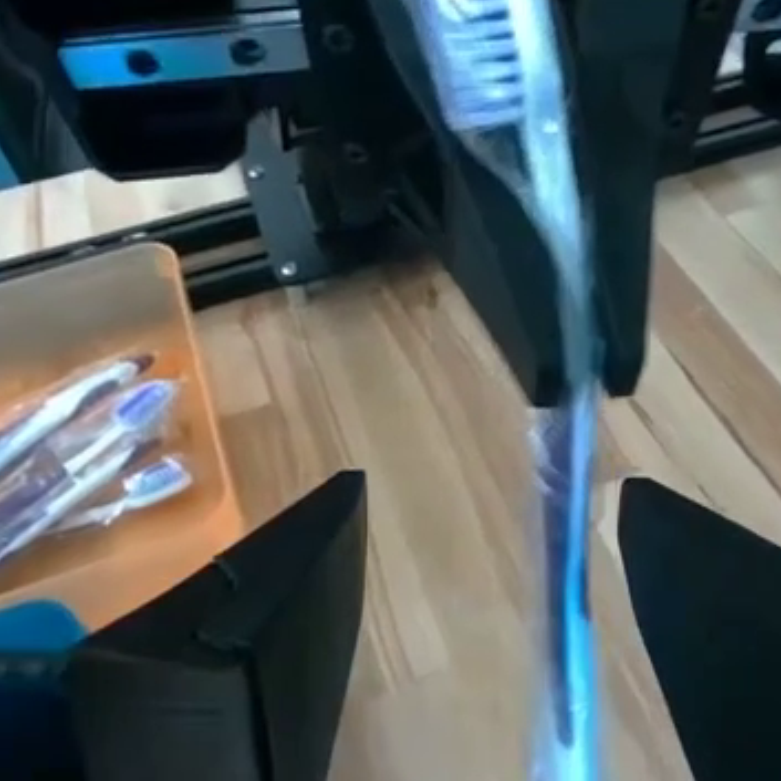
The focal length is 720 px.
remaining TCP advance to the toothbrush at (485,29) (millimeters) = 11
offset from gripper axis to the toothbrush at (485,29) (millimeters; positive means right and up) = -4, 69
